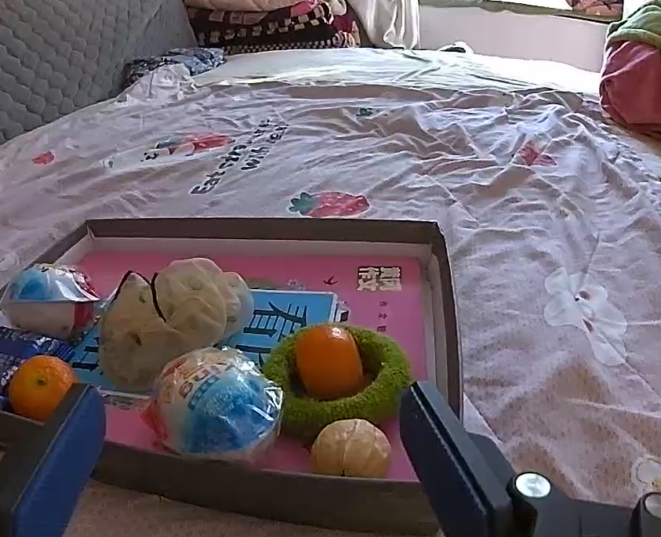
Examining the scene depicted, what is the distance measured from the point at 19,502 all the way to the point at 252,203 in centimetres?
42.6

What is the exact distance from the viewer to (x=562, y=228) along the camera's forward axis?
15.92 inches

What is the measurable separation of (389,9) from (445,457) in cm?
263.9

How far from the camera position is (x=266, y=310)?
0.314 meters

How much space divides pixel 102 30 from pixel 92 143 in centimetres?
76.0

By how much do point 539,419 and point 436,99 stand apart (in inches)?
26.86

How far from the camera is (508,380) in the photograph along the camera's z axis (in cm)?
25.2

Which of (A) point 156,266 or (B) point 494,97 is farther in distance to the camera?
(B) point 494,97

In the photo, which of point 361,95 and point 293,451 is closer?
point 293,451

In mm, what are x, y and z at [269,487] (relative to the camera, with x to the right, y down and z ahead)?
(-21, 84, 170)

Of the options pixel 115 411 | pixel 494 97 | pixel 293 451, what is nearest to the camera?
pixel 293 451

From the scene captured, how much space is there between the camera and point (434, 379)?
0.249m

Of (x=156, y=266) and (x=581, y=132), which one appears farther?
(x=581, y=132)

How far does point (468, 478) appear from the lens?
0.272 ft

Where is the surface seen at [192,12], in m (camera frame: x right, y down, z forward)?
(-0.530, -1.047, 1.707)

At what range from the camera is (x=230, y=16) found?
1.713m

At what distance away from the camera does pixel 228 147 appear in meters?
0.602

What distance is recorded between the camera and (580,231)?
397 mm

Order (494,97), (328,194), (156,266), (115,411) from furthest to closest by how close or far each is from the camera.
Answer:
1. (494,97)
2. (328,194)
3. (156,266)
4. (115,411)

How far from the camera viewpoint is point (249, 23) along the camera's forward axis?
1.731 meters

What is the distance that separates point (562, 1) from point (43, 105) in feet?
9.034

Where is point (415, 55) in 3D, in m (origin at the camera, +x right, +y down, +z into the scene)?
(0.296, -0.684, 1.442)

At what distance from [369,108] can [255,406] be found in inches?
25.20
